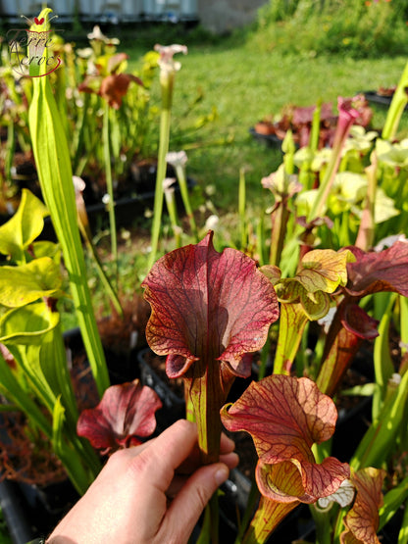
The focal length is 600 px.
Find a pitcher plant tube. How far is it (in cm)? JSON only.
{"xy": [207, 325], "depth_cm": 47.9}
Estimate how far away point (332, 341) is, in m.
0.582
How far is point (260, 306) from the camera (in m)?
0.458
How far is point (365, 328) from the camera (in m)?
0.550
